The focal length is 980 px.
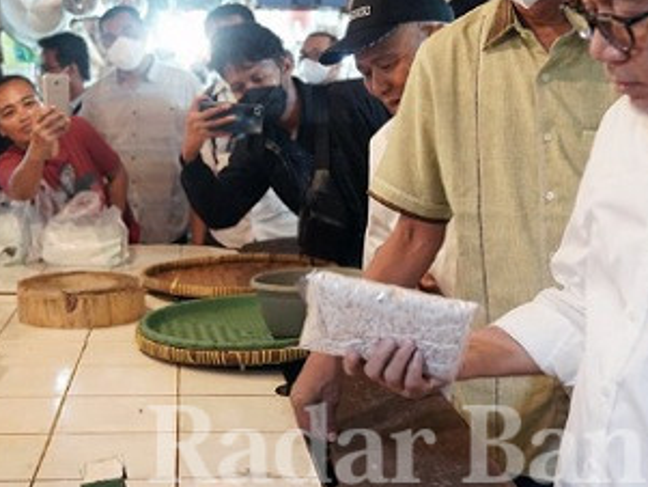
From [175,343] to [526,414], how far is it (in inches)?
35.0

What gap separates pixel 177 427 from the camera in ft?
7.03

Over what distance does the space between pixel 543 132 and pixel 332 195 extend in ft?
4.43

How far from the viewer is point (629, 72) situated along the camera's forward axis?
1.52 metres

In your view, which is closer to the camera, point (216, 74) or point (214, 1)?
point (216, 74)

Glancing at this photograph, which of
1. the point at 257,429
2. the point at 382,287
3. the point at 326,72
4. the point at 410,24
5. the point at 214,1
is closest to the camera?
the point at 382,287

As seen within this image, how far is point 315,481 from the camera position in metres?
1.87

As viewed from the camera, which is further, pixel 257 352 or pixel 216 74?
pixel 216 74

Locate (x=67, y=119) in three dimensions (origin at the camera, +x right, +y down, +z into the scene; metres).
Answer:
(-1.02, -0.49, 3.82)

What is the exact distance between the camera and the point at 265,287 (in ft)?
8.03

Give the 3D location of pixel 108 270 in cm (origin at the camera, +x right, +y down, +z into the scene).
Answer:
(-79, 10, 354)

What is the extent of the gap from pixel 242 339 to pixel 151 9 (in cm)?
975

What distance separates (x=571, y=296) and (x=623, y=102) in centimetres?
37

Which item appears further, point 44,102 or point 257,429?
point 44,102

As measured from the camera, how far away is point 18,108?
12.7ft

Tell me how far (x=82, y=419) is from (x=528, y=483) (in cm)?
100

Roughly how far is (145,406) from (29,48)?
6.63 meters

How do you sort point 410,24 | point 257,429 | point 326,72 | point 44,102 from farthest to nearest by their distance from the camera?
point 326,72, point 44,102, point 410,24, point 257,429

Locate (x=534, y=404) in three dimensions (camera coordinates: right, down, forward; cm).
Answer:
(46, 35, 219)

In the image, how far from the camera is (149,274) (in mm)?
3290

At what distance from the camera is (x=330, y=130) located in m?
3.58

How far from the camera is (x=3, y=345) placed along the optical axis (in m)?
2.71

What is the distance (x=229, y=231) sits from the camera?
4.48 metres
